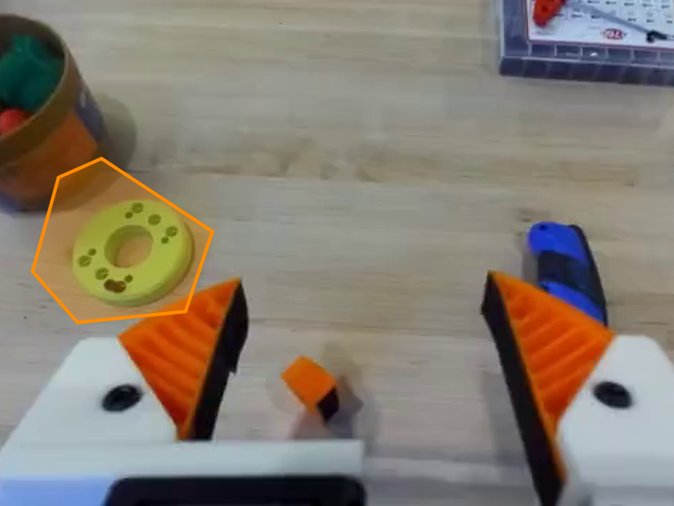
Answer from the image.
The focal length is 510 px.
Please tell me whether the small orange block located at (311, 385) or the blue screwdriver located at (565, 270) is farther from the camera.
blue screwdriver
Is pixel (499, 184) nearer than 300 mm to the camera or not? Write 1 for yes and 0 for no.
0
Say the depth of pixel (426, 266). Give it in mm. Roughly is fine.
419
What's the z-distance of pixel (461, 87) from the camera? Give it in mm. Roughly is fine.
494
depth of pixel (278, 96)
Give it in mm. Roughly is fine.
498
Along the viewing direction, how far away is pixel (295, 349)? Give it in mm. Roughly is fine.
395
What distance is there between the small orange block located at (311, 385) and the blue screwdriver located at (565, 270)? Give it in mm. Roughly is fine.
206
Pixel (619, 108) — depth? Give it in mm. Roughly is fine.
475
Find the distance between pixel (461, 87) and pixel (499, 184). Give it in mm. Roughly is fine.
113
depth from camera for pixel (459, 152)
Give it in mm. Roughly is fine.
463
